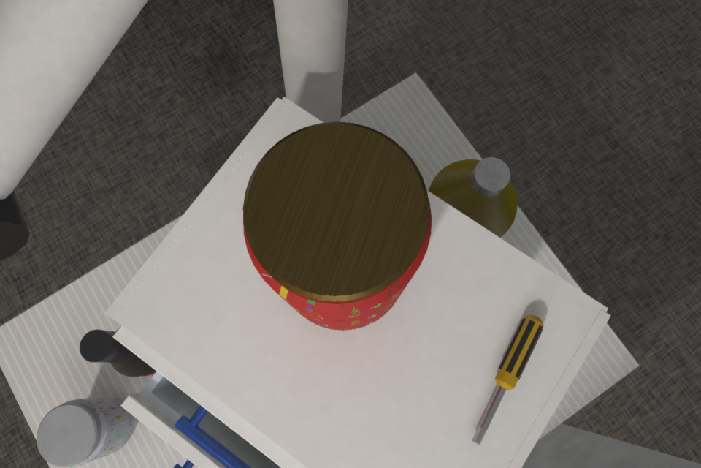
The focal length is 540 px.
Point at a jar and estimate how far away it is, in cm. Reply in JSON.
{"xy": [84, 431], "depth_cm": 60.2}
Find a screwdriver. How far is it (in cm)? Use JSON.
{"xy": [512, 367], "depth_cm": 35.1}
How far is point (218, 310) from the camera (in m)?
0.38
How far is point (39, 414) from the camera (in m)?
0.70
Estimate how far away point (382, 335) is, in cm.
37.0
